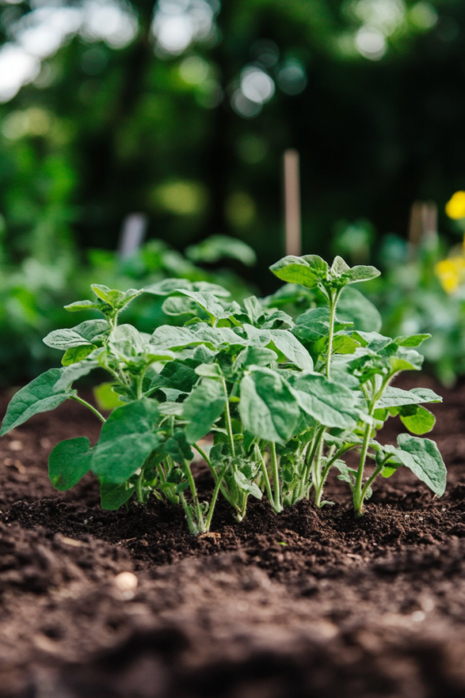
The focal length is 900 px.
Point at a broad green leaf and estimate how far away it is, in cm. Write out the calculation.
Pixel: (125, 441)
Edges: (103, 480), (150, 400)
Size in the image = √((150 − 103)² + (480 − 400)²) = 93 px
True size ≈ 6.2 cm
Depth = focal length × true size ÷ size in the image = 900 × 6.2 ÷ 93 = 60.0 cm
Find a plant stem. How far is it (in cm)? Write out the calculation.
Pixel: (360, 473)
Edges: (356, 515), (367, 424)
Size in the image = √((367 − 356)² + (515 − 424)²) = 92 px
True size ≈ 7.2 cm
Depth = focal length × true size ÷ size in the image = 900 × 7.2 ÷ 92 = 70.4 cm
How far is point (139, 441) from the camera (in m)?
0.597
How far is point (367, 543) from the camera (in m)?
0.671
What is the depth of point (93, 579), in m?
0.599
